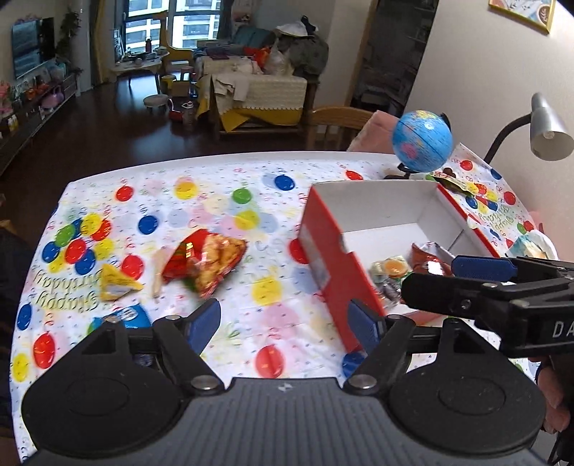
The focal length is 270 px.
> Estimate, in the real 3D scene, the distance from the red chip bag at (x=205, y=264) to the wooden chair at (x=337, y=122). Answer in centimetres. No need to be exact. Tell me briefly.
Just about 80 centimeters.
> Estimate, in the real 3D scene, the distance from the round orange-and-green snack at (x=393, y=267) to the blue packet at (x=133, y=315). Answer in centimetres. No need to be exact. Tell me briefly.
Just about 36 centimeters.
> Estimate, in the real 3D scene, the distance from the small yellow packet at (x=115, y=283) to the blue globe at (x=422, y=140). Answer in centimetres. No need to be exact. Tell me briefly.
Just about 57 centimeters.
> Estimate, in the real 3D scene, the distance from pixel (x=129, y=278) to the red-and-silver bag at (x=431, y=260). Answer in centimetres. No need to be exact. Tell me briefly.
Just about 44 centimeters.
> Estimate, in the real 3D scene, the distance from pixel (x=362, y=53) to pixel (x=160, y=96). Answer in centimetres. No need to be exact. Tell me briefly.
Just about 201 centimeters.
